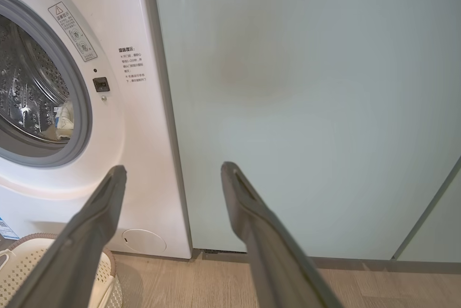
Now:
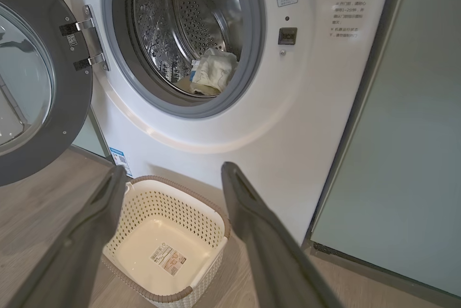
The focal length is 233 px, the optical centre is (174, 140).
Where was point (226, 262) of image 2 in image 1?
[130, 297]
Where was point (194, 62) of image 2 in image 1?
[57, 109]
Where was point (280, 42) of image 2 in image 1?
[98, 90]
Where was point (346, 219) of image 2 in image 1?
[208, 222]
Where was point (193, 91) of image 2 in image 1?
[59, 137]
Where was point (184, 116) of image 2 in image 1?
[48, 166]
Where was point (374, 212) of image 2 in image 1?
[222, 210]
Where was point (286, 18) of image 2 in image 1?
[94, 70]
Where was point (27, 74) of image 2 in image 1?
out of view
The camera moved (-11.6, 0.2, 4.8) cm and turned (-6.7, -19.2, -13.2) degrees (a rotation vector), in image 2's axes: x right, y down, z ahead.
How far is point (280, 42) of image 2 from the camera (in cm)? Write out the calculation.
In image 1: (98, 90)
Lens distortion: small
Corrected for the turn = (98, 90) rotated by (6.7, 19.2, 13.2) degrees = (193, 56)
Disparity in x = 193 − 280 = -87 px
Pixels from centre = 193 − 174 = 19 px
Depth = (focal length × move right − pixels from centre × move ahead) ÷ disparity = (233 × (-11.6) − 19 × 4.8) ÷ (-87) = (-2702.8 − 91.2) ÷ (-87) = -2794 ÷ (-87) = 32.1 cm
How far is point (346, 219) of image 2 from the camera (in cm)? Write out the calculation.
In image 1: (208, 222)
Lens distortion: too large to triangulate
Depth ≈ 40.7 cm
